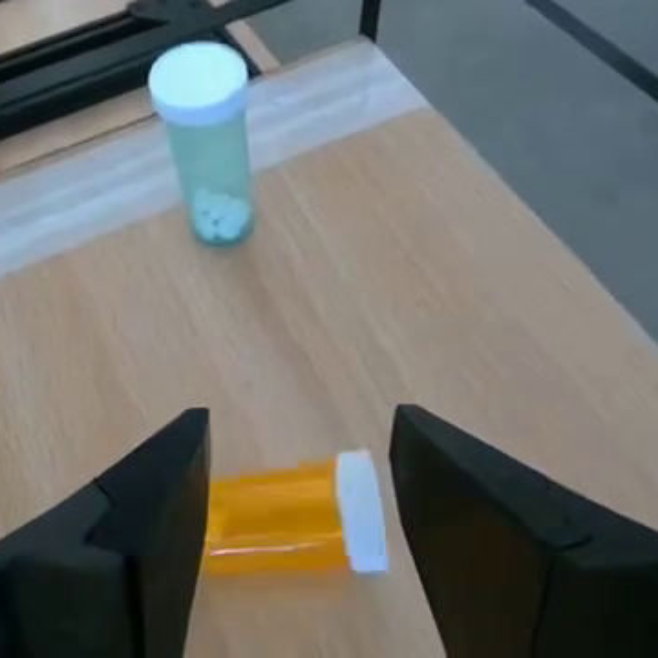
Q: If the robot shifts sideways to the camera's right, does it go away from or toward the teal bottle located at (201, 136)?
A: away from
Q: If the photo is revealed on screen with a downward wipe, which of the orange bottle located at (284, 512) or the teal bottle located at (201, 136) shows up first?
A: the teal bottle
